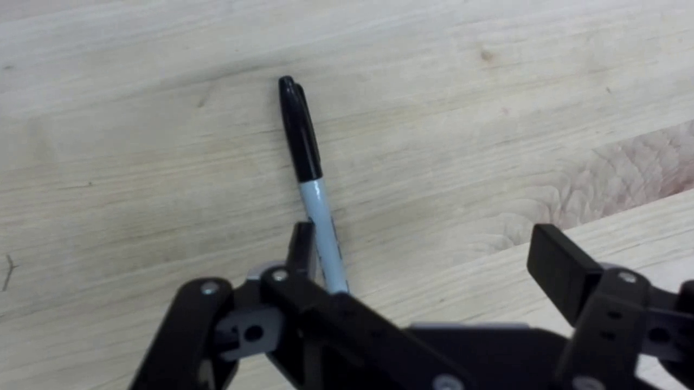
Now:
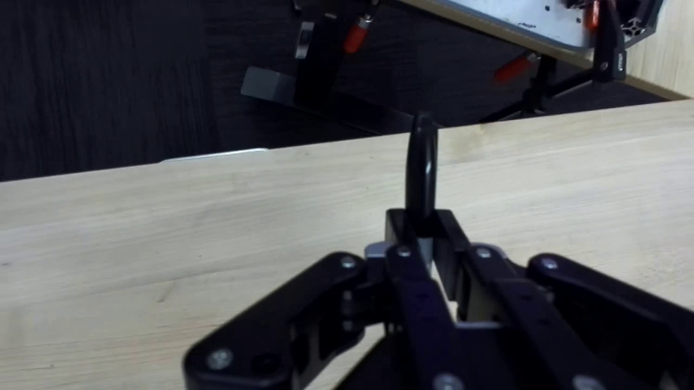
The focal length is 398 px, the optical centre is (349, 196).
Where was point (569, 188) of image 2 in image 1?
out of view
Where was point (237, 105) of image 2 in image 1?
out of view
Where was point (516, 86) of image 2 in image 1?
out of view
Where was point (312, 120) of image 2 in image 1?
out of view
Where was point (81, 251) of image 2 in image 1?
[95, 48]
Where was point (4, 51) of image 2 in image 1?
out of view
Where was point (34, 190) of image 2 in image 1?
out of view
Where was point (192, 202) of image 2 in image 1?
out of view
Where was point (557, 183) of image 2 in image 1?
out of view
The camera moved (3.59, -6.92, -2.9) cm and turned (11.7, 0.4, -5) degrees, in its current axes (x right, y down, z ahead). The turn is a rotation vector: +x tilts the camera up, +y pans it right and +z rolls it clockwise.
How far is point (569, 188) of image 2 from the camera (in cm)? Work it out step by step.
Match in image 1: out of view, so can't triangulate
Estimated depth ≈ 28.1 cm
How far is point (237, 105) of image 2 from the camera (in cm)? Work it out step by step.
Match in image 1: out of view, so can't triangulate
Estimated depth ≈ 108.1 cm
